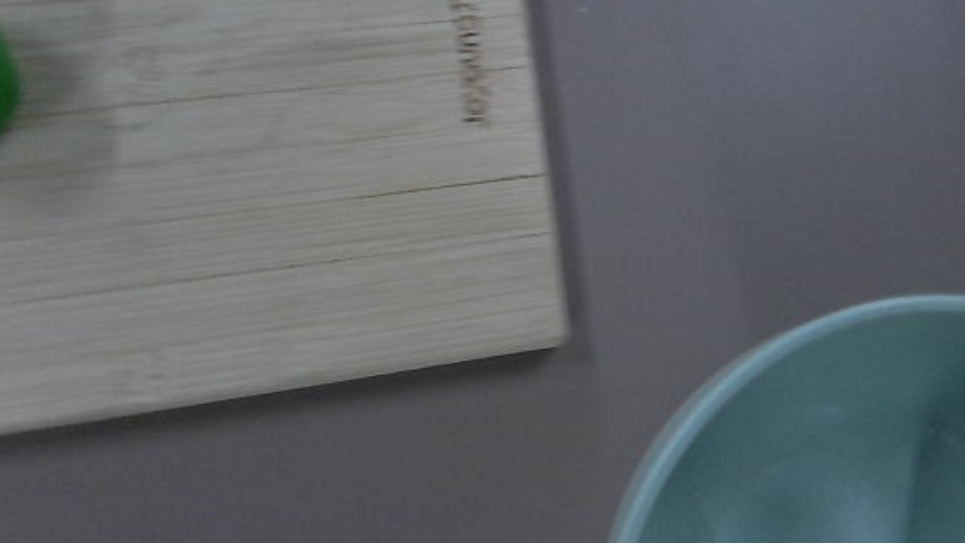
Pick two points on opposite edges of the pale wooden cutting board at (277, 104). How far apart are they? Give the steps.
Actual size ≈ 18.7 cm
Edges: (17, 121), (534, 89)
Size in the image = √((534 − 17)² + (121 − 89)²) = 518 px
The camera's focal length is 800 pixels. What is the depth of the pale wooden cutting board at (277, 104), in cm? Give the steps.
Distance from the camera = focal length × actual size / size in the image = 800 × 18.7 / 518 = 28.9 cm
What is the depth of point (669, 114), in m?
0.335
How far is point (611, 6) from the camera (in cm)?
34.3
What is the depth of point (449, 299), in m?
0.291
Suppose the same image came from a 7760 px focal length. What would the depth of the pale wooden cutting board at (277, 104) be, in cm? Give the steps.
Distance from the camera = focal length × actual size / size in the image = 7760 × 18.7 / 518 = 280.1 cm
